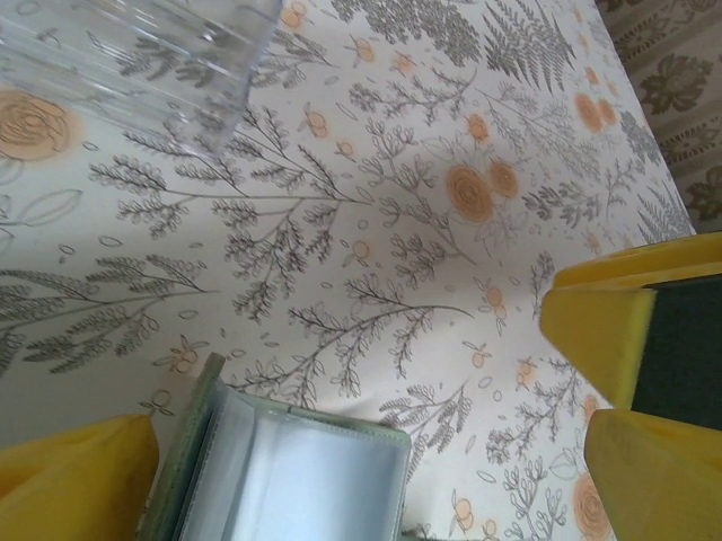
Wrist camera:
The point at (308, 407) has a depth from the camera of 17.8 cm.
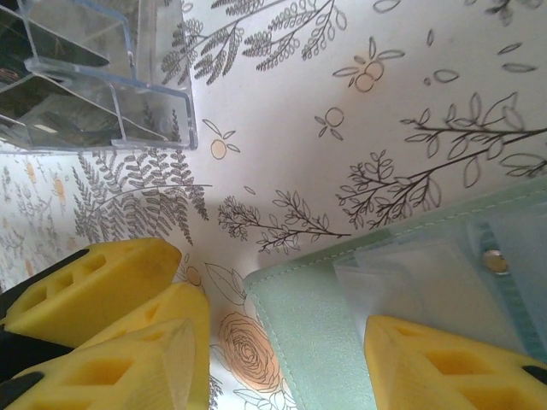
The rack at (102, 85) has a depth from the camera of 11.3 cm.
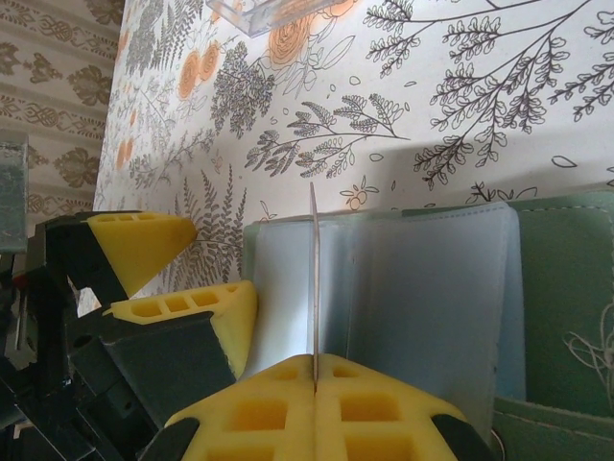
The point at (478, 164) has a depth from the camera of 10.7 cm.
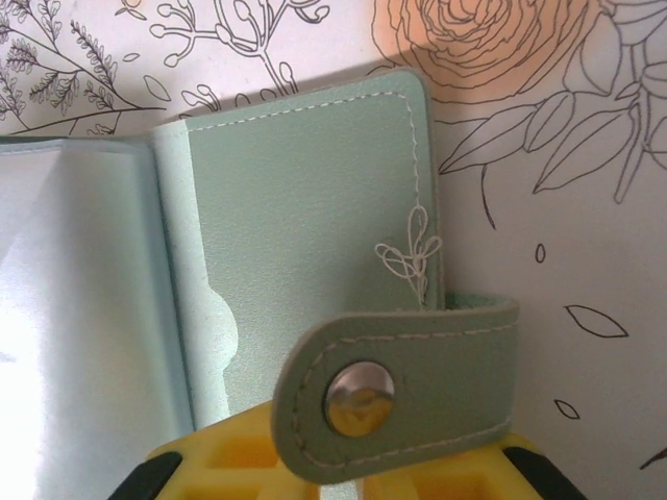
The point at (348, 176) has a depth from the camera of 7.8 cm.
